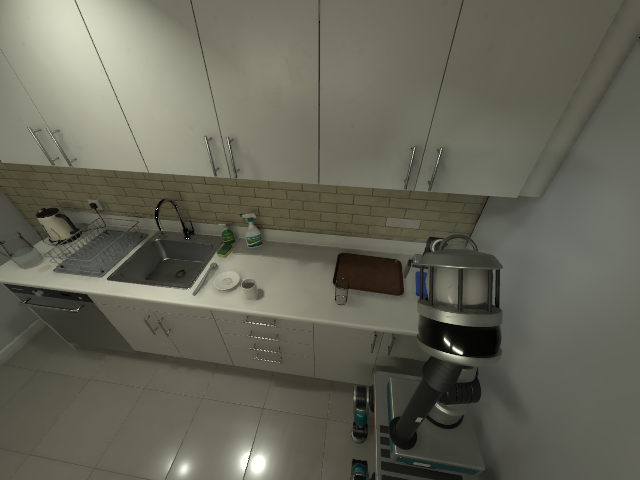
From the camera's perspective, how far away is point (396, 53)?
0.800 metres

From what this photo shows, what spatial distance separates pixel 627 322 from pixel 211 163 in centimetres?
143.3

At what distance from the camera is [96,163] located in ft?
3.964

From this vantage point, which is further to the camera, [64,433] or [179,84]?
[64,433]

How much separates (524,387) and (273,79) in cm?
151.7

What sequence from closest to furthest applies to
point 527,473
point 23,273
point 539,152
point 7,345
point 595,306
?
1. point 595,306
2. point 539,152
3. point 527,473
4. point 23,273
5. point 7,345

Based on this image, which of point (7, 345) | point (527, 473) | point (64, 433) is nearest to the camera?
point (527, 473)

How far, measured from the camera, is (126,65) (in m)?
0.931

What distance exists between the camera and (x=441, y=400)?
31.05 inches

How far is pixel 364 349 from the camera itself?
150.4 centimetres

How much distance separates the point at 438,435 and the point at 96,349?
2.607 m

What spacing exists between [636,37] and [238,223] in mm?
1875

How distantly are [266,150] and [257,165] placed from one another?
8.2 centimetres

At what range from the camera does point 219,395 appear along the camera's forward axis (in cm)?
186.8

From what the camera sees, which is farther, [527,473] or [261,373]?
[261,373]

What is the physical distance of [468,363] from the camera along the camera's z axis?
0.444 metres

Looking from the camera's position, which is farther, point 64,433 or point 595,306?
point 64,433

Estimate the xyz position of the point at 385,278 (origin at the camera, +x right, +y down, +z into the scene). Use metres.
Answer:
(0.396, 0.233, 1.554)

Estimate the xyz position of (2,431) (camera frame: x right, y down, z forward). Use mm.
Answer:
(-2088, 1259, 1693)

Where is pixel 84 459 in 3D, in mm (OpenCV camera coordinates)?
(-1448, 1350, 1583)

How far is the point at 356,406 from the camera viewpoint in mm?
1334

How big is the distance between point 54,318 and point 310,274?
188.3 cm

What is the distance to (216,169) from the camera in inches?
43.75
